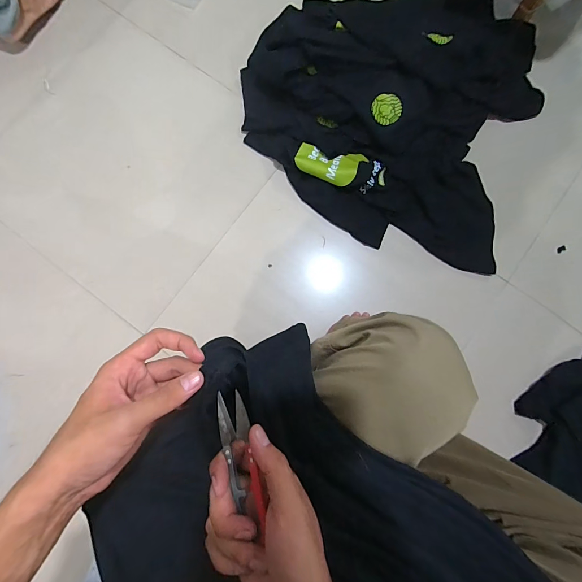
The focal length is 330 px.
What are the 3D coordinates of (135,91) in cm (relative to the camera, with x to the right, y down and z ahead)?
(-40.3, -52.1, 84.4)

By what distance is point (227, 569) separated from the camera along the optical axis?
0.824 ft

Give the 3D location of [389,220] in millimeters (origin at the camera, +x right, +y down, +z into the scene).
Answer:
(233, -169, 772)

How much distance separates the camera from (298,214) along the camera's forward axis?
0.77 meters

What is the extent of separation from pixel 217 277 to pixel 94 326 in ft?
0.99

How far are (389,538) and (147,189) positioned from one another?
2.752 feet

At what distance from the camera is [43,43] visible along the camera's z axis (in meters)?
0.86

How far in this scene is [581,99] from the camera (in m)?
0.76

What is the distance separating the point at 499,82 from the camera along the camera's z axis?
0.76 meters

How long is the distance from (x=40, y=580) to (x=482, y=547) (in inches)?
37.76

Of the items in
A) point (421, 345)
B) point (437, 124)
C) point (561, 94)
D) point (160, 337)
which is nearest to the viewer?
point (421, 345)

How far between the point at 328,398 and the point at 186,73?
914mm

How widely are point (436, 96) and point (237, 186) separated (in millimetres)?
497

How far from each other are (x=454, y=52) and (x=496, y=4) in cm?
34.7

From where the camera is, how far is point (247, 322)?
0.75 meters

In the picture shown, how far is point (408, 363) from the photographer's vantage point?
258mm

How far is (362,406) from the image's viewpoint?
10.71 inches

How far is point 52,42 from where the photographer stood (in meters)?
0.86

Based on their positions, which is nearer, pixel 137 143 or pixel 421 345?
pixel 421 345

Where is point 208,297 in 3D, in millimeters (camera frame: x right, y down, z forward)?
(-190, 14, 768)

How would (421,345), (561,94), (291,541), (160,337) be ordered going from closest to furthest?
(291,541), (421,345), (160,337), (561,94)

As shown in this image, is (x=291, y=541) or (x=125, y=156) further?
(x=125, y=156)

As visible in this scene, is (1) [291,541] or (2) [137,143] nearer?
(1) [291,541]
